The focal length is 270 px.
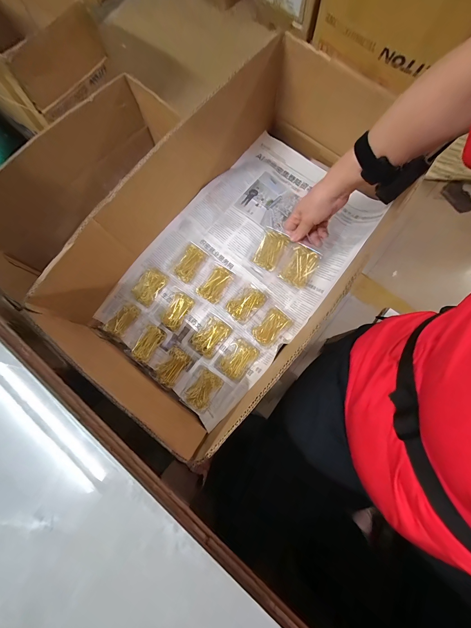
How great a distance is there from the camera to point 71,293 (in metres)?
0.451

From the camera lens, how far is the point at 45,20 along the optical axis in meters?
1.063

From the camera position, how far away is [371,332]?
439mm

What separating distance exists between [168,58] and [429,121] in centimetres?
189.1

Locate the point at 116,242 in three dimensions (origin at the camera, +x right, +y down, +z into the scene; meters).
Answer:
(-0.203, -0.122, 0.466)

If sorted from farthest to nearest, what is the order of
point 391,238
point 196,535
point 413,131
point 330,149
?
1. point 391,238
2. point 330,149
3. point 413,131
4. point 196,535

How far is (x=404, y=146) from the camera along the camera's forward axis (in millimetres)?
322

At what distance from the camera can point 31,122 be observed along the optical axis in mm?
956

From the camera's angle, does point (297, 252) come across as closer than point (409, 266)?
Yes

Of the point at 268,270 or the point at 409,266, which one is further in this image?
the point at 409,266

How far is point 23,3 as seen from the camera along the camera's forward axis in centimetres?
102.3

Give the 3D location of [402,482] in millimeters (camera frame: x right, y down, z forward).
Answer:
(188, 191, 310)

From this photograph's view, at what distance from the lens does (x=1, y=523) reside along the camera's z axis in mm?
259

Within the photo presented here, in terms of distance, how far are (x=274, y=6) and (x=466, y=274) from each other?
63.59 inches

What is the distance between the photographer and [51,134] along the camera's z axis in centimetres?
77.2

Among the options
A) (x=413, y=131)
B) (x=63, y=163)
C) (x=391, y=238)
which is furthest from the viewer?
(x=391, y=238)

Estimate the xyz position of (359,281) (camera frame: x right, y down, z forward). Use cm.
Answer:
(48.9, -12.9, 107.7)

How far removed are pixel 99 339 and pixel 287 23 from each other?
1815 mm

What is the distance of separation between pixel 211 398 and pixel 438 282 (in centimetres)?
107.1

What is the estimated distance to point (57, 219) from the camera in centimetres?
90.0

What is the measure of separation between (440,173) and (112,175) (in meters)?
1.258

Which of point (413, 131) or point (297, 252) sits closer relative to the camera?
point (413, 131)

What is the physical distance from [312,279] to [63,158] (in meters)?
0.830
